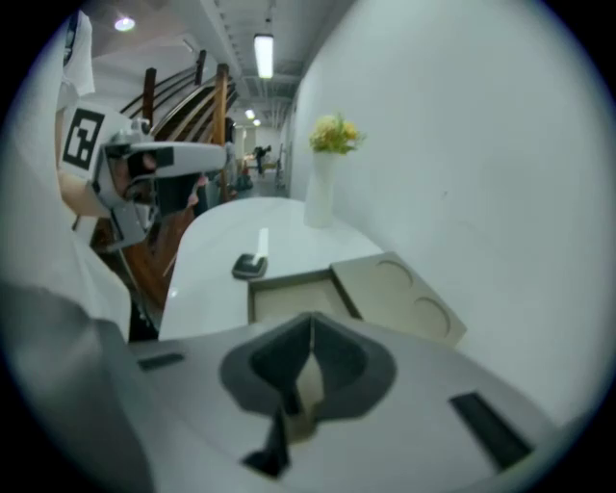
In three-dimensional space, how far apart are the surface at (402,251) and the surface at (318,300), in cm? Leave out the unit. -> 28.4
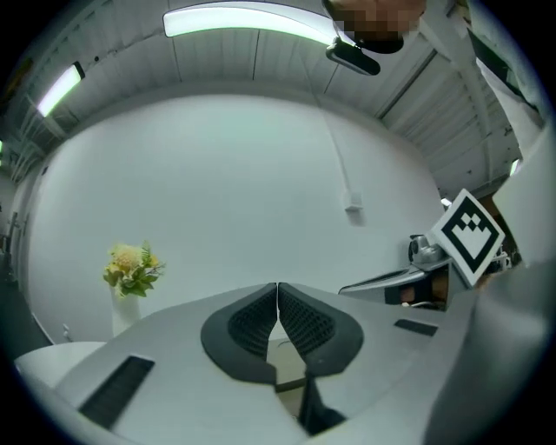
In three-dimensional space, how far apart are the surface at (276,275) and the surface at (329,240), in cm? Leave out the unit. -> 26.1
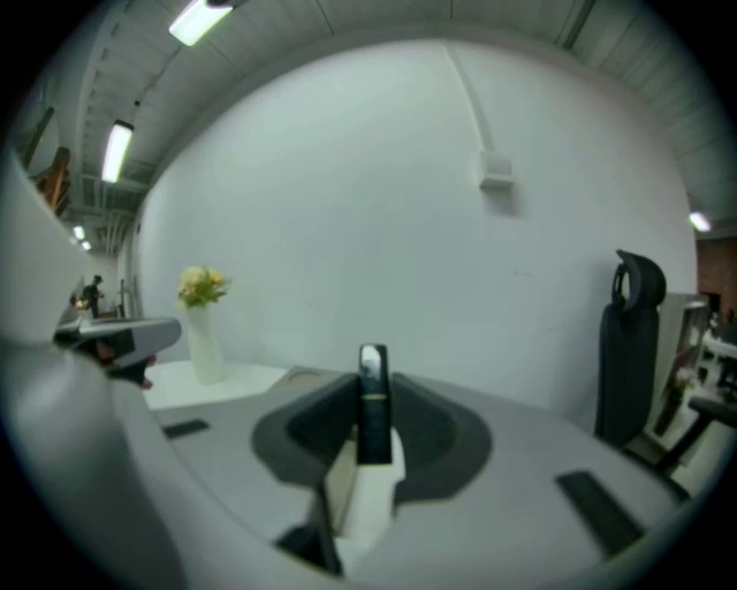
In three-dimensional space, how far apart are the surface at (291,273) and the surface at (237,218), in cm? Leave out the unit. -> 37.3
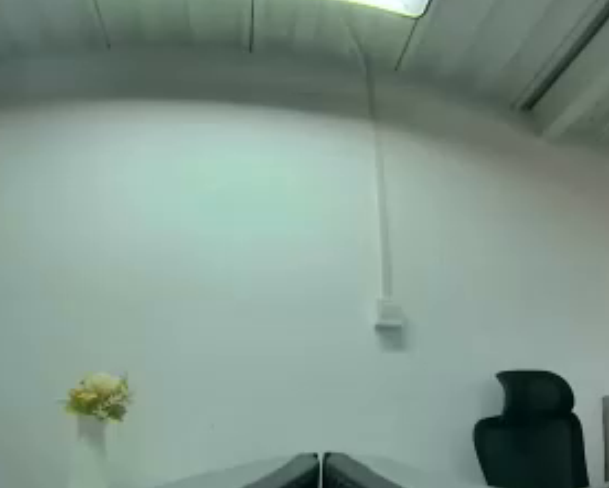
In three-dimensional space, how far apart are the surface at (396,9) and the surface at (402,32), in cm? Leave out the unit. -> 49.6
